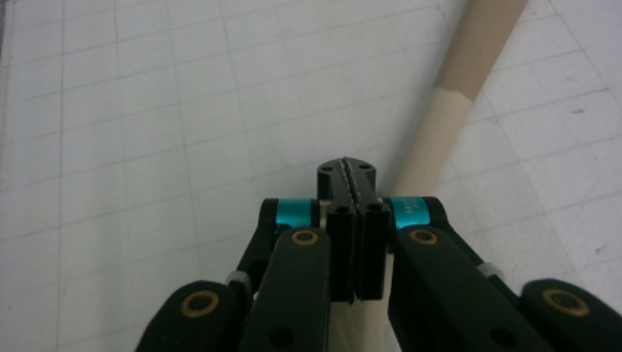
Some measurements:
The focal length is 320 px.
Give me the direct distance from the spatula near [448, 110] to the surface at [157, 260]. Measure in centimeters. No need to be exact.
roughly 12 cm
distance camera the spatula near [448, 110]
Measure in centimeters. No need to be exact.
roughly 12 cm
Camera distance of the surface at [508, 150] (centimeters)? No need to be exact.
roughly 12 cm
Which one is less deep in the scene, the surface at [442, 173] or the surface at [336, 267]?
the surface at [336, 267]
Estimate depth: the surface at [219, 40]. Measure in centimeters. No need to be exact.
roughly 14 cm
Let me know the depth of the surface at [157, 260]. Measure in centimeters. No need to be exact.
roughly 11 cm
For this photo, is the surface at [280, 24] or the surface at [47, 207] closer to the camera?
the surface at [47, 207]
What distance separates the surface at [336, 267] from the surface at [442, 173] (centimeters)? No need to be exact.
roughly 6 cm
